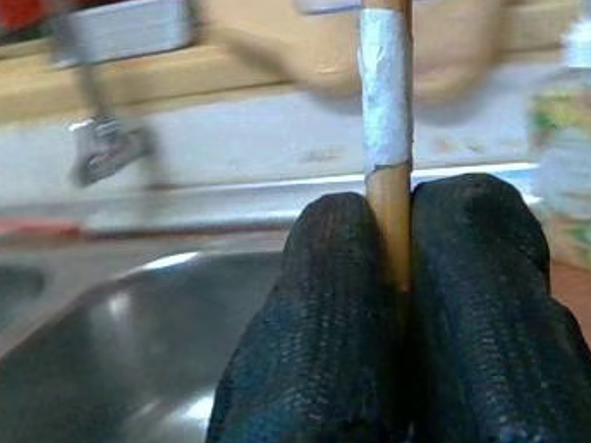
* **farther from viewpoint the spot at pixel (117, 244) vs the chopsticks at (385, 0):** spot at pixel (117, 244)
* **lens-to-spot at pixel (444, 217) distance (meters):** 0.084
* **depth at the spot at pixel (385, 217) (meters):** 0.087
* **3D dist the chopsticks at (385, 0) to the spot at pixel (208, 325) (meters):** 0.526
* **the spot at pixel (208, 325) z-depth (meters):** 0.592
* **camera depth of the spot at pixel (207, 198) (meters):** 0.648
* **the spot at pixel (179, 280) camera range (meters):** 0.591
